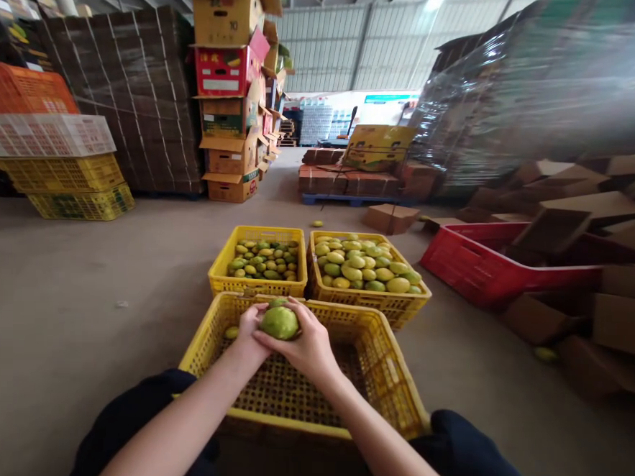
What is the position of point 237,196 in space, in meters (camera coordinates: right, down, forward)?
(-0.727, -0.509, 1.967)

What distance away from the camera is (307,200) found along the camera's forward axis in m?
2.091

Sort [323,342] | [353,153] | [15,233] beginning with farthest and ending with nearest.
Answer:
[353,153] > [15,233] > [323,342]

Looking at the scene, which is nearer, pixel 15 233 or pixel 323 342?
pixel 323 342

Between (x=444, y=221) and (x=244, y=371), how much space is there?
6.715 feet

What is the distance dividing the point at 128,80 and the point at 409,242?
8.762 ft

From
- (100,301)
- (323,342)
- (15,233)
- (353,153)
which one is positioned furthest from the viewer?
(353,153)

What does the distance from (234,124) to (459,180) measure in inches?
84.50

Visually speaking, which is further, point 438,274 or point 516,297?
point 438,274

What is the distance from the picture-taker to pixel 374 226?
1931 millimetres

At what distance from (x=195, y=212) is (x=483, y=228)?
6.506ft

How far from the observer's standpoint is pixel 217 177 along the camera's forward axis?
1.836m

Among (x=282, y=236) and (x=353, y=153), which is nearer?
(x=282, y=236)

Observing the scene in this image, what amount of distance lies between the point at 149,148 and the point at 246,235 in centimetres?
151.5

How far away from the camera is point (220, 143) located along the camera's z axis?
64.42 inches

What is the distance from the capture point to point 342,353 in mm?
830

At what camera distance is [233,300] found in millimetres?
707

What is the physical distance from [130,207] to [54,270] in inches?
37.40

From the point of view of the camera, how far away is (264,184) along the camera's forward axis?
107.09 inches

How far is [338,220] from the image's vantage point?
2.091m

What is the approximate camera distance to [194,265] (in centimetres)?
118.0

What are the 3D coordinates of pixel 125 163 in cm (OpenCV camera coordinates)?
(-168.6, -88.6, 164.9)

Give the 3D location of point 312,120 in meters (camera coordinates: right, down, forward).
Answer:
(-0.167, -4.726, 6.943)
